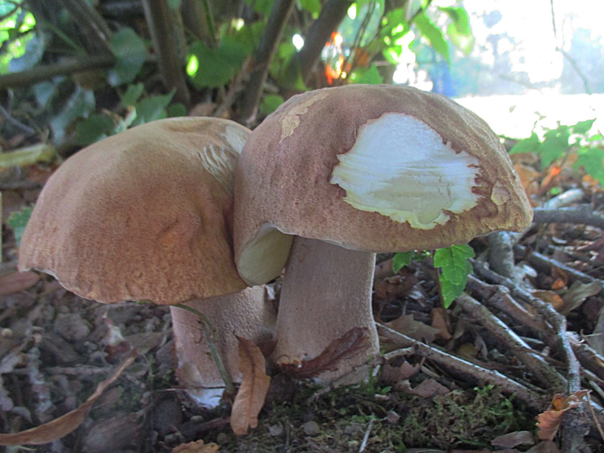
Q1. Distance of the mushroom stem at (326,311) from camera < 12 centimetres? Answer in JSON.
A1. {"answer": false}

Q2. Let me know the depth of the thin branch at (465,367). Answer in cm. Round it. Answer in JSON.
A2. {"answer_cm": 26}

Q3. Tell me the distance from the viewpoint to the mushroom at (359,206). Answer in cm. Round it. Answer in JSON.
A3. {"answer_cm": 19}

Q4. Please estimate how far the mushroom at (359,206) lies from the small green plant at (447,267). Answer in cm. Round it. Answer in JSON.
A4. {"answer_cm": 8}

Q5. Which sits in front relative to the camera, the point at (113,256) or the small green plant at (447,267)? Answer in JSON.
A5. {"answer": "point at (113,256)"}

